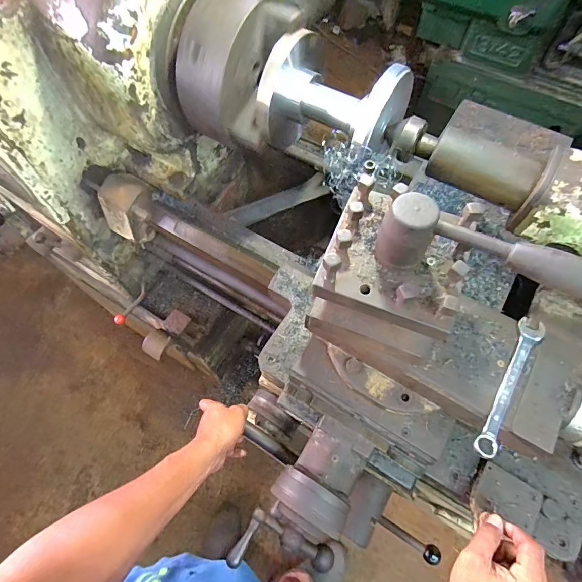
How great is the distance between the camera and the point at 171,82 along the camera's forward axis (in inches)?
22.00

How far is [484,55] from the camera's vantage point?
1666 mm

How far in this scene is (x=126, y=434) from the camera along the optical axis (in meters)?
1.454

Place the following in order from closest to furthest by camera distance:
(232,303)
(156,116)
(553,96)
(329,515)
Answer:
(329,515), (156,116), (232,303), (553,96)

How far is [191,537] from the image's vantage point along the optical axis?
1241mm

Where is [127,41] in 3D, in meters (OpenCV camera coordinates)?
(-0.221, -0.337, 0.512)

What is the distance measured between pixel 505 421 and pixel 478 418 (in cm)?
2.8

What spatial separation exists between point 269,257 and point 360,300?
1.259 feet

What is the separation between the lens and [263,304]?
0.865 m

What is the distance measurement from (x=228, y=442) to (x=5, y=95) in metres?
0.612

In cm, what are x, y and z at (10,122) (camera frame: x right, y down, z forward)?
(-43.7, -26.3, 59.1)

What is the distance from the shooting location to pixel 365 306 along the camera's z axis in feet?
1.238

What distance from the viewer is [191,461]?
19.65 inches

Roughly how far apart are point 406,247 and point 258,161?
0.684 m

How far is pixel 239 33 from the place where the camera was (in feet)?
1.623

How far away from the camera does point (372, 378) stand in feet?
1.648

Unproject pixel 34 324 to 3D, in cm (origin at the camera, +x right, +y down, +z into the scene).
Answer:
(-110.9, 14.3, 163.3)

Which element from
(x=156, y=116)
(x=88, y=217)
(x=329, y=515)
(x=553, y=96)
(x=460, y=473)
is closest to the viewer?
(x=329, y=515)

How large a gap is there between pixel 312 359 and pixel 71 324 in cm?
145.5

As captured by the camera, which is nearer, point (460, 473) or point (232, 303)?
point (460, 473)

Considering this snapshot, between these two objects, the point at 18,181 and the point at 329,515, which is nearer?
the point at 329,515

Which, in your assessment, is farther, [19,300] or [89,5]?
[19,300]

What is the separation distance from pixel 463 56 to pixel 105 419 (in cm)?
217.4
